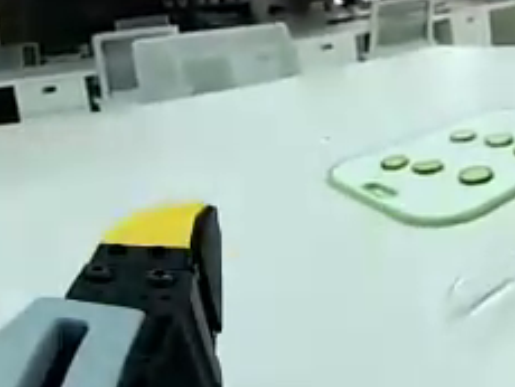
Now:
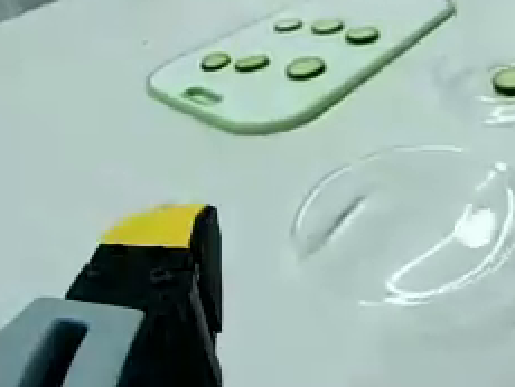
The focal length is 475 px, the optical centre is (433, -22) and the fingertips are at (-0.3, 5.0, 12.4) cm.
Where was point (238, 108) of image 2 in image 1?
[412, 203]
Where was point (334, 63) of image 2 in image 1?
[502, 173]
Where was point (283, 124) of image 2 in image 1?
[451, 220]
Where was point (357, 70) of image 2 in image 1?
out of view
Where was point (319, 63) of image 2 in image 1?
[488, 172]
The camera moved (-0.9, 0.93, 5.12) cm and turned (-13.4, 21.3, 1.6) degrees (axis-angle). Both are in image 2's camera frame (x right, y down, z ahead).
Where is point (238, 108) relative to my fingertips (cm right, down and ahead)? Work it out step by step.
In image 1: (412, 203)
Lens distortion: too large to triangulate
Depth ~ 30.8 cm
Right of the camera ~ -13.8 cm
Down from the camera ~ 9.2 cm
From the fingertips = (right, down, depth) - fingertips = (-13.8, 9.2, 30.8) - (-0.3, 5.0, 12.4) = (-13.5, 4.2, 18.4) cm
If I closed now, would that point be between the fingertips? no
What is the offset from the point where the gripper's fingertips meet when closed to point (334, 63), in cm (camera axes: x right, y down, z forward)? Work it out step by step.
In image 1: (502, 173)
Lens distortion: too large to triangulate
Depth ~ 37.1 cm
Right of the camera ~ -7.9 cm
Down from the camera ~ 6.8 cm
From the fingertips = (right, down, depth) - fingertips = (-7.9, 6.8, 37.1) - (-0.3, 5.0, 12.4) = (-7.6, 1.8, 24.7) cm
If I closed now, would that point be between the fingertips? no
